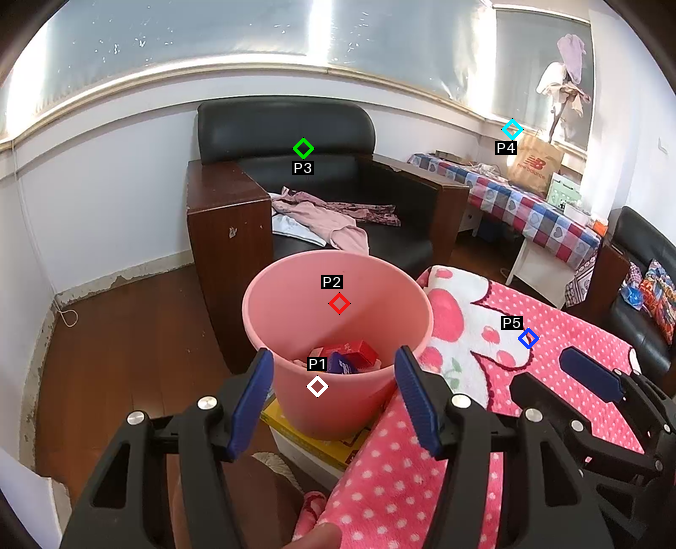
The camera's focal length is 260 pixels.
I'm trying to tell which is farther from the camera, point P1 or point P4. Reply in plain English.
Checking point P1 against point P4, the farther from the camera turns out to be point P4.
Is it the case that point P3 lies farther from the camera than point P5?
yes
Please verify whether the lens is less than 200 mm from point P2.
no
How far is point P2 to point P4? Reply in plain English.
The Euclidean distance from point P2 to point P4 measures 2150 mm.
